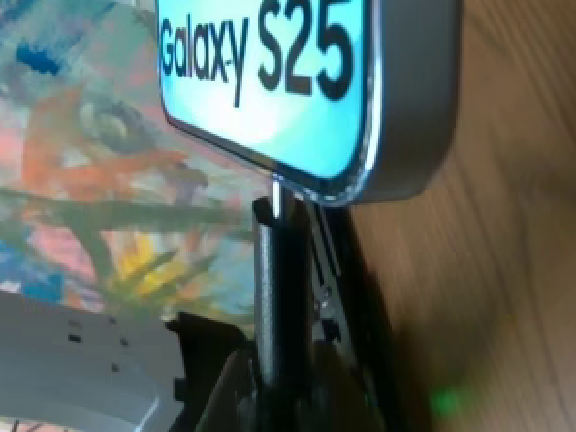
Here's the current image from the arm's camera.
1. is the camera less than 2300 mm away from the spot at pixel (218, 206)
Yes.
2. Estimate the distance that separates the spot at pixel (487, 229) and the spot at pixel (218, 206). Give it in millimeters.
Just about 803 mm.
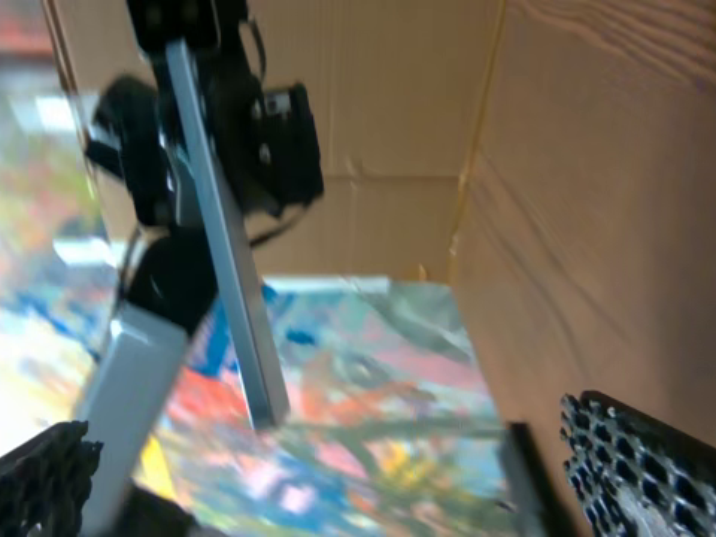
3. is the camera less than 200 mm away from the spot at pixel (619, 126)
No.
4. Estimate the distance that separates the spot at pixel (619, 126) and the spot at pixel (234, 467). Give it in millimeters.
Just about 1187 mm.
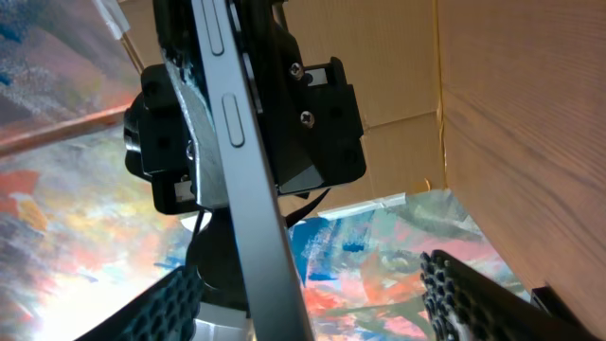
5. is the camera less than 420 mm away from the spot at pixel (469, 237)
No.
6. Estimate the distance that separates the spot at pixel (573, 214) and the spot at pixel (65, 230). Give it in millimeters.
Just about 1134 mm.
